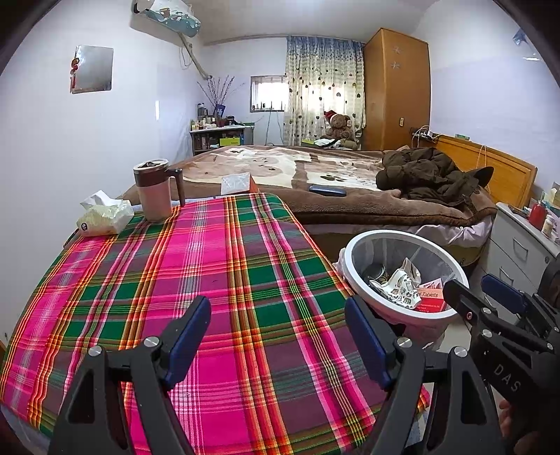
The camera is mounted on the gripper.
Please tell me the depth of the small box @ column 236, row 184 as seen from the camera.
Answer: About 596 millimetres.
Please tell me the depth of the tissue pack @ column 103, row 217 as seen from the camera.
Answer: About 365 millimetres.
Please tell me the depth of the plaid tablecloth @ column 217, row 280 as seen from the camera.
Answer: About 290 millimetres.
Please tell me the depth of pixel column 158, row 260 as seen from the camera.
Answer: About 319 millimetres.
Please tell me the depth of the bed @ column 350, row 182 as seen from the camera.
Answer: About 970 millimetres.
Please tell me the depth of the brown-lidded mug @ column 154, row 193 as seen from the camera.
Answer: About 413 millimetres.
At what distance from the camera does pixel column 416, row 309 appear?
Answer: About 287 millimetres.
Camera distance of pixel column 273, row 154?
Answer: About 1476 millimetres.
